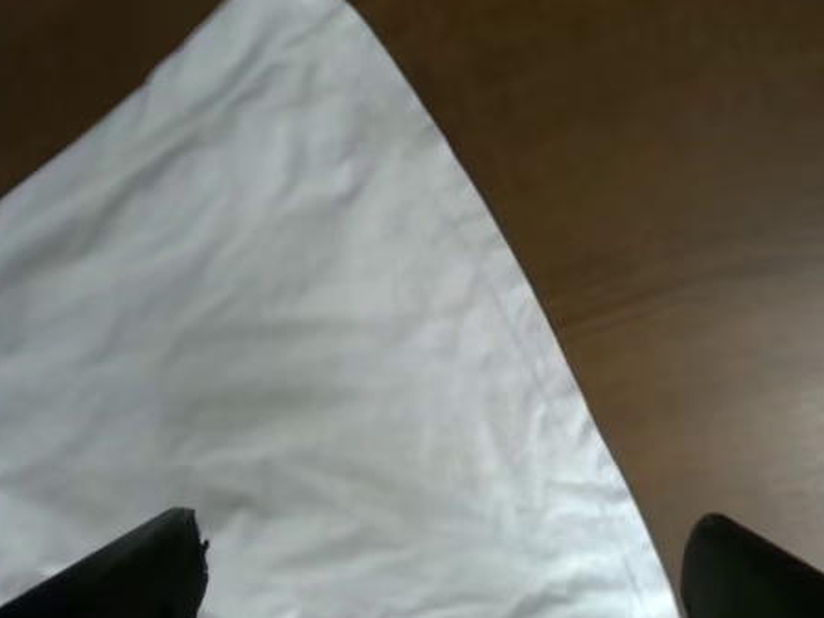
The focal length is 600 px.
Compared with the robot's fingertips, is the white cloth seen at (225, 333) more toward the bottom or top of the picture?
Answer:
top
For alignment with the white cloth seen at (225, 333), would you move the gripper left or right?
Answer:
left
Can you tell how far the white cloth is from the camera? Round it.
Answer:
15 inches
